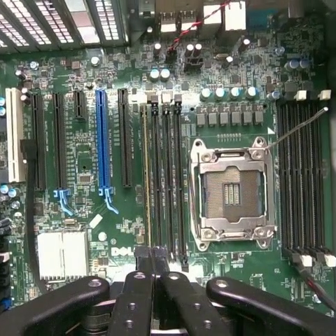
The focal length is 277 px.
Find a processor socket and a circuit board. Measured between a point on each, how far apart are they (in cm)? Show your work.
Processor socket: at (233, 193), depth ≈ 25.3 cm
Circuit board: at (77, 209), depth ≈ 26.2 cm
Offset in the image plane ≈ 14.6 cm
Depth offset = 26.2 − 25.3 = 0.9 cm
Distance = √(offset in the image plane² + depth offset²) = √(14.6² + 0.9²) = 14.6 cm
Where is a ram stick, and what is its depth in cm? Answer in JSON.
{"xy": [146, 181], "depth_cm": 25.7}
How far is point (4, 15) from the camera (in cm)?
20.2
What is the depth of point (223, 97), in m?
0.255
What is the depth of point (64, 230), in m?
0.262
